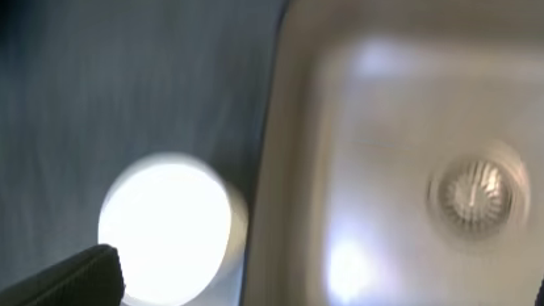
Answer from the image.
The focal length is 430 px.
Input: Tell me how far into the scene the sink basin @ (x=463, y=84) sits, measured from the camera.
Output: Approximately 20.2 in.
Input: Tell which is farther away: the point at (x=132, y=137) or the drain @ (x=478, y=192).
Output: The drain @ (x=478, y=192).
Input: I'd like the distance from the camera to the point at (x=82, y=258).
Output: Approximately 3.7 in.
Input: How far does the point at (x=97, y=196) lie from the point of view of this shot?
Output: Approximately 14.3 in.
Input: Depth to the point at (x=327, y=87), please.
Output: Approximately 21.0 in.
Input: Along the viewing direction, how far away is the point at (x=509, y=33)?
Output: Approximately 17.8 in.
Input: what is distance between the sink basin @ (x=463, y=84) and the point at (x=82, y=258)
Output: Approximately 20.2 in.
